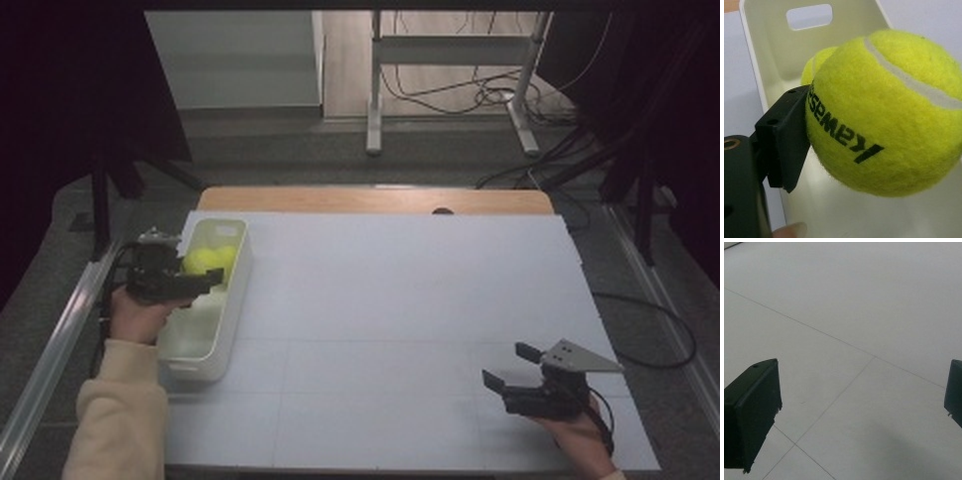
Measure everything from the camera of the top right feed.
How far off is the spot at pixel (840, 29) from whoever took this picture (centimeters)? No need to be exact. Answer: 21 centimeters
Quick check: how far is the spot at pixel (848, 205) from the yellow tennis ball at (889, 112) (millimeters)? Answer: 142 millimeters
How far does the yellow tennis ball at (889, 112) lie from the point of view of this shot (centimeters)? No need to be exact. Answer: 7 centimeters
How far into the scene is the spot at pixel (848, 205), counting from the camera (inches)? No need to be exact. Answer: 7 inches
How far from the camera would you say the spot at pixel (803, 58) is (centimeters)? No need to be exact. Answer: 23 centimeters
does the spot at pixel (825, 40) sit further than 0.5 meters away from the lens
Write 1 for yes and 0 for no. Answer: 0
